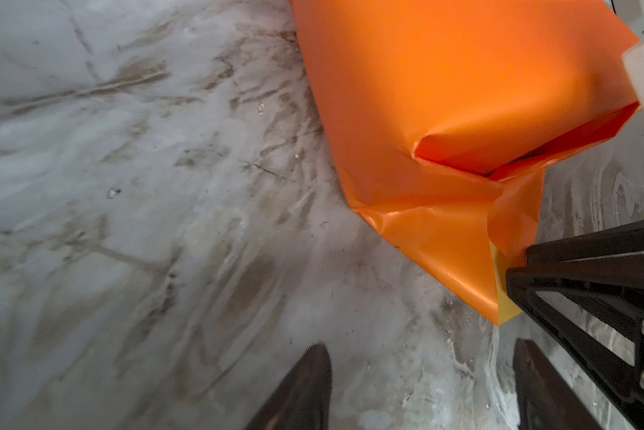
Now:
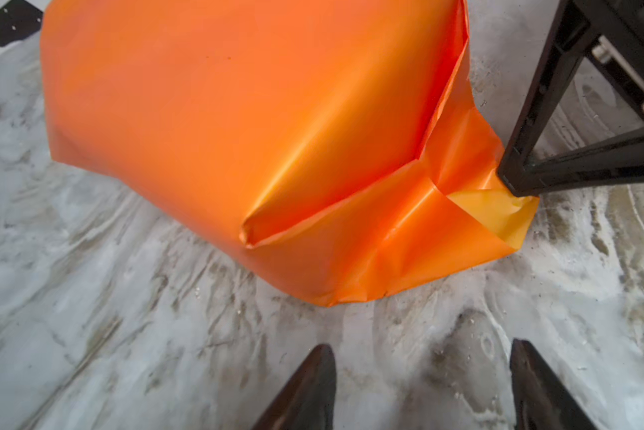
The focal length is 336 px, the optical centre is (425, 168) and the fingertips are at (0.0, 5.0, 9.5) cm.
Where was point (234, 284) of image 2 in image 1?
[300, 128]
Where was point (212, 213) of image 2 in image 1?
[399, 102]
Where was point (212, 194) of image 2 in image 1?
[407, 87]
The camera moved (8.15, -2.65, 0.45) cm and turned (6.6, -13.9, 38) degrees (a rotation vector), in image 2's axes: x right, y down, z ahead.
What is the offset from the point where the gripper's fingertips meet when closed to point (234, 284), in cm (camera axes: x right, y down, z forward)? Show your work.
Same point in image 1: (300, 128)
Lens distortion: small
Corrected for the turn = (300, 128) rotated by (-6.6, 13.9, -38) degrees = (395, 221)
Shift in x = 395 - 234 = 161 px
Pixels from centre = 395 - 425 = -30 px
Depth = (focal length · move right - pixels from centre · move ahead) / shift = (336 · 8.15 - (-30) · 0.45) / 161 = (2738.4 - (-13.5)) / 161 = 2751.9 / 161 = 17.1 cm
Right of the camera ≈ -9.7 cm
Down from the camera ≈ 5.5 cm
Offset = (right, down, depth) - fingertips = (-9.7, 5.5, 17.1) - (0.0, 5.0, 9.5) = (-9.7, 0.5, 7.6) cm
Between the fingers? no
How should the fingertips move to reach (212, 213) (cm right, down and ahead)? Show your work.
Same point in image 1: (399, 102)
Lens distortion: small
Corrected for the turn = (399, 102) rotated by (-6.6, 13.9, -38) degrees = (453, 142)
Shift in x = 453 - 212 = 241 px
Pixels from centre = 453 - 425 = 28 px
Depth = (focal length · move right - pixels from centre · move ahead) / shift = (336 · 8.15 - 28 · 0.45) / 241 = (2738.4 - 12.6) / 241 = 2725.8 / 241 = 11.3 cm
Right of the camera = (x - centre x) · depth / focal length = (212 - 425) · 11.3 / 336 = -7.2 cm
Down from the camera = (y - centre y) · depth / focal length = (213 - 168) · 11.3 / 336 = 1.5 cm
Offset = (right, down, depth) - fingertips = (-7.2, 1.5, 11.3) - (0.0, 5.0, 9.5) = (-7.2, -3.5, 1.8) cm
Between the fingers? no
